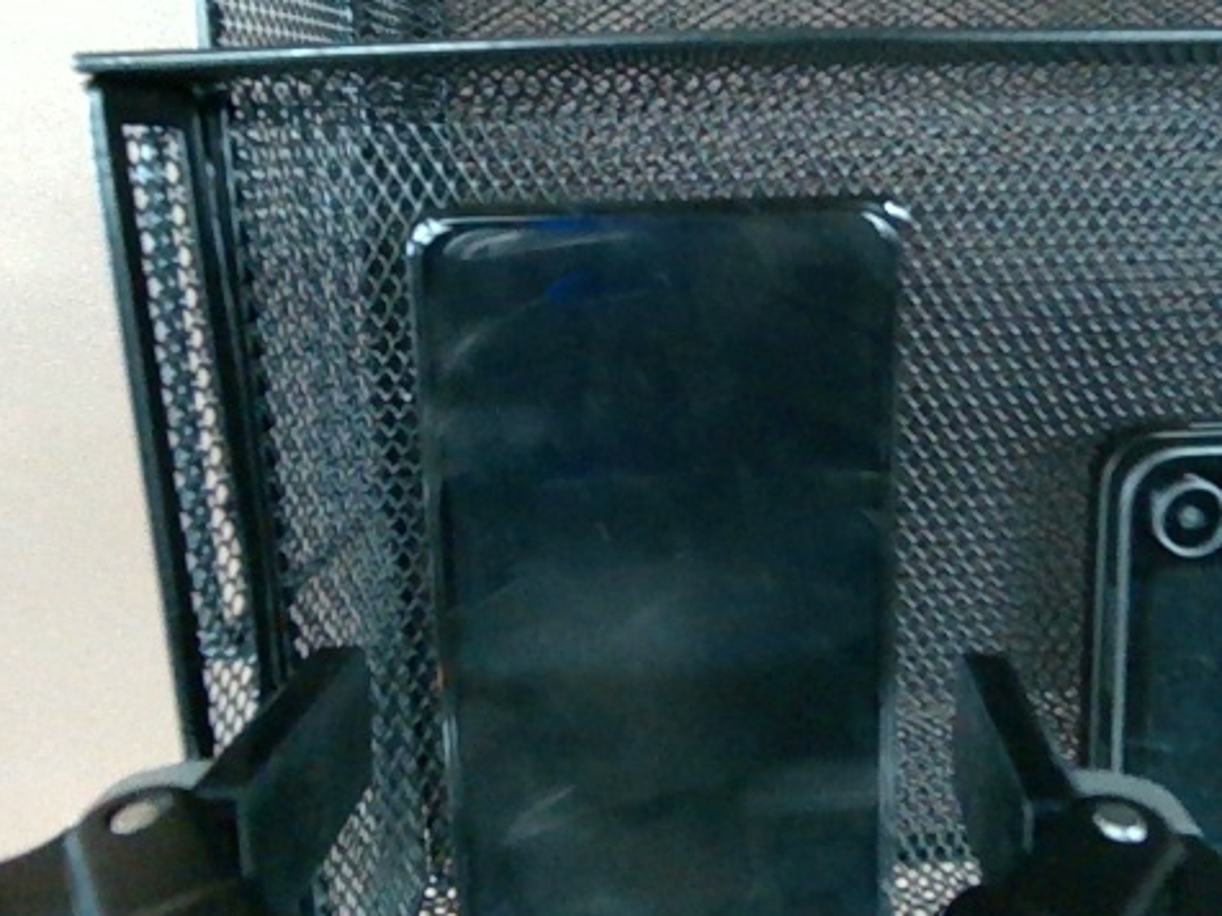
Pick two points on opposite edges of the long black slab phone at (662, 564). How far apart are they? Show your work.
Physical span ≈ 6.8 cm
Endpoints: (433, 564), (886, 564)
Span in the image = 886 − 433 = 453 px
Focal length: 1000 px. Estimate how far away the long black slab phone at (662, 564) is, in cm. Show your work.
Depth = focal length × physical span ÷ span in the image = 1000 × 6.8 ÷ 453 = 15.0 cm
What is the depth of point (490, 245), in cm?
14.2
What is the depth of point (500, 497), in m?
0.15
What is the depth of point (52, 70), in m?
0.27
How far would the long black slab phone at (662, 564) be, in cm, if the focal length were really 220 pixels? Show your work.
Depth = focal length × physical span ÷ span in the image = 220 × 6.8 ÷ 453 = 3.3 cm
